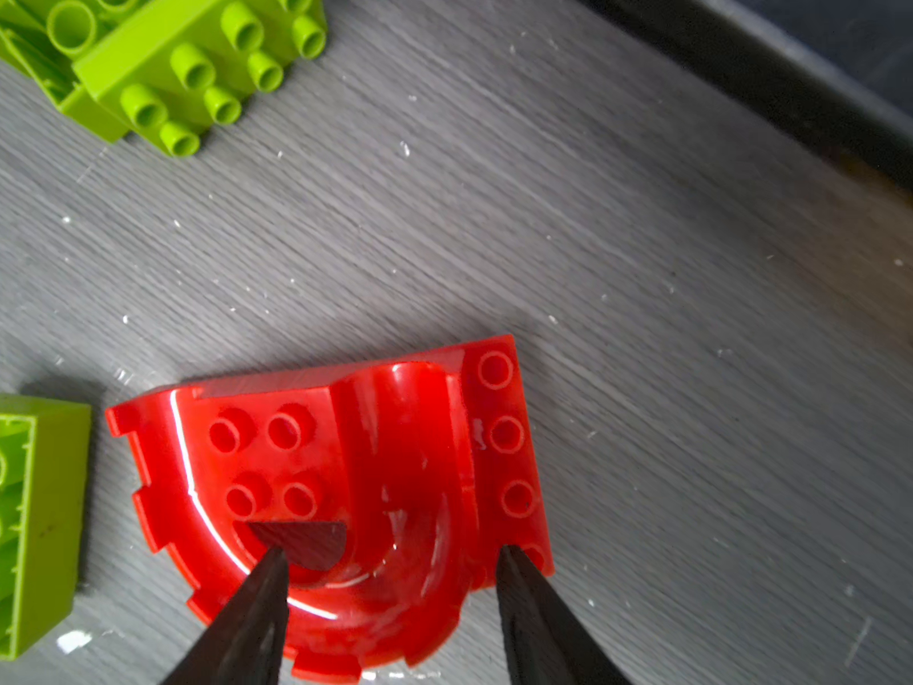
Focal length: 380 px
[request] Rotating the image by a full turn, which half holds the lime green lego at (x=3, y=455), right or left?
[reply] left
[request] Interpolating halfway from the red lego at (x=391, y=448) toward the lime green lego at (x=3, y=455), is the new point to the right or left of where you started?
[reply] left
